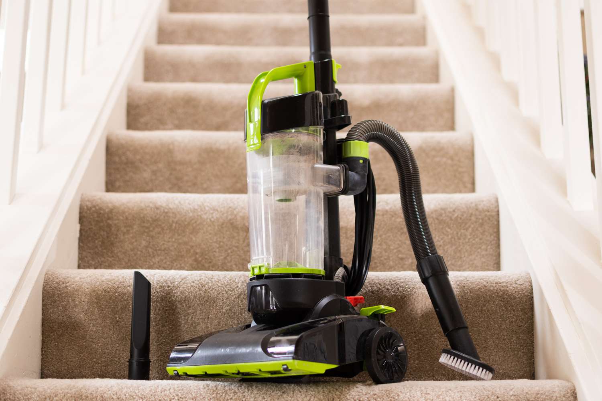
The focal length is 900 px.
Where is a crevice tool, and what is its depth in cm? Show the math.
Pixel: (139, 329)
Edge pixels: (138, 379), (141, 273)
Size in pixels = sqrt((141 - 138)^2 + (379 - 273)^2) = 106 px
Actual size ≈ 18.6 cm
Depth = focal length * actual size / size in pixels = 900 * 18.6 / 106 = 157.9 cm
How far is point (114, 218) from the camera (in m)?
1.887
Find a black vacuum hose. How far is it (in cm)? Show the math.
Pixel: (419, 231)
Edge pixels: (374, 120), (466, 354)
Size in pixels = sqrt((466 - 374)^2 + (354 - 120)^2) = 251 px
Actual size ≈ 44.3 cm
Depth = focal length * actual size / size in pixels = 900 * 44.3 / 251 = 158.8 cm
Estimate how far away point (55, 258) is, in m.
1.731
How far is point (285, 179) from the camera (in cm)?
151.6
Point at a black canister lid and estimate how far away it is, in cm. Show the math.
Pixel: (291, 112)
Edge pixels: (245, 124), (321, 105)
Size in pixels = sqrt((321 - 245)^2 + (124 - 105)^2) = 78 px
Actual size ≈ 13.0 cm
Depth = focal length * actual size / size in pixels = 900 * 13.0 / 78 = 150.0 cm
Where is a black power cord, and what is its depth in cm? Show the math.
Pixel: (362, 235)
Edge pixels: (354, 294), (369, 160)
Size in pixels = sqrt((369 - 354)^2 + (294 - 160)^2) = 135 px
Actual size ≈ 24.0 cm
Depth = focal length * actual size / size in pixels = 900 * 24.0 / 135 = 160.0 cm
